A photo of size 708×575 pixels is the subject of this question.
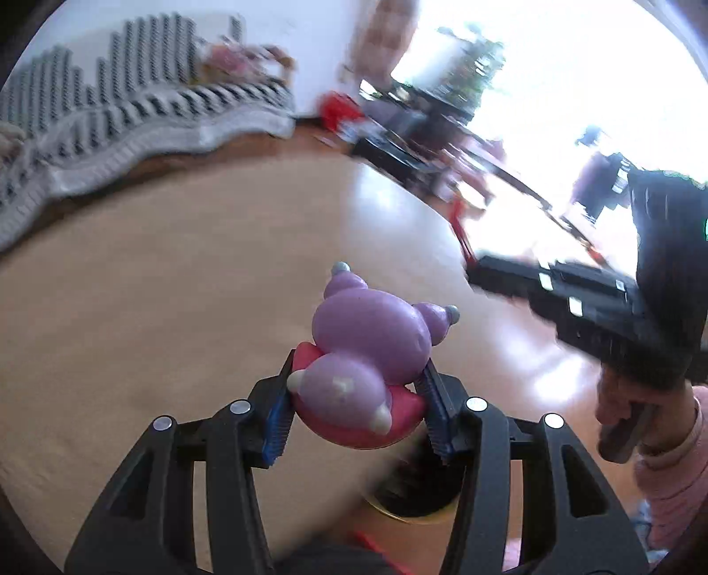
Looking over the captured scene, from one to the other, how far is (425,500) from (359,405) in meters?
0.204

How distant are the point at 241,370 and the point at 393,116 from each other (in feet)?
8.951

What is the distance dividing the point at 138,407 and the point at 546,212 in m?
3.705

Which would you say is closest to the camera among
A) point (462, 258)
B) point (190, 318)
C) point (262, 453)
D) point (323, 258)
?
point (262, 453)

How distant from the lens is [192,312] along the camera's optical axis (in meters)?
0.253

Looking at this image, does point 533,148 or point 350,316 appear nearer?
point 350,316

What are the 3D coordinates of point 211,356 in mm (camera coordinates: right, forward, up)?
(-138, 230, -67)

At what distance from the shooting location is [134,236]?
0.948 ft

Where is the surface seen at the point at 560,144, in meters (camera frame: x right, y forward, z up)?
(2.335, 2.119, 1.620)

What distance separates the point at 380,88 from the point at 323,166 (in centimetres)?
219.4

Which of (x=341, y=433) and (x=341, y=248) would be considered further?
(x=341, y=248)

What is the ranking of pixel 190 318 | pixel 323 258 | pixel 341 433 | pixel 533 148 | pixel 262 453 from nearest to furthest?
pixel 262 453, pixel 341 433, pixel 190 318, pixel 323 258, pixel 533 148

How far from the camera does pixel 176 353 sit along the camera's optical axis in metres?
0.219

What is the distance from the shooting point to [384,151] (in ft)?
4.120

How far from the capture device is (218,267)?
0.301 meters

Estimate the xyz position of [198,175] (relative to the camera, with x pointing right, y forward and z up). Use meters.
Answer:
(-0.295, 0.418, 0.208)

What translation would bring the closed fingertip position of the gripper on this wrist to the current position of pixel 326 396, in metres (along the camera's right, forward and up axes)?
(-0.009, -0.050, 0.000)

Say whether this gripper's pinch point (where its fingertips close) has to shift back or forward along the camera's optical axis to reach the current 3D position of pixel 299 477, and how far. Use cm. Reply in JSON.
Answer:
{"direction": "forward", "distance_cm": 5.2}

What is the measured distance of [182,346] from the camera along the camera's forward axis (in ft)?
0.742

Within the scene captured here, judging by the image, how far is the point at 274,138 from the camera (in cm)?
109.3

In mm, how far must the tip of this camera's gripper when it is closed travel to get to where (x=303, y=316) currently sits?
171

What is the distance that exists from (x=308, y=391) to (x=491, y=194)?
2.234 meters

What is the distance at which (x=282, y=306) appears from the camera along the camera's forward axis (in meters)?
0.293

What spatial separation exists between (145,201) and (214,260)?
21.1 centimetres

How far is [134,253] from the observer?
273 mm

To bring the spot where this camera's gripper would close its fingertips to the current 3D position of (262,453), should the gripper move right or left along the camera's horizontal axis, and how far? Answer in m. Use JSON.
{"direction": "left", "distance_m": 0.025}

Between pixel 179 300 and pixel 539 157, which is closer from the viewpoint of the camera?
pixel 179 300
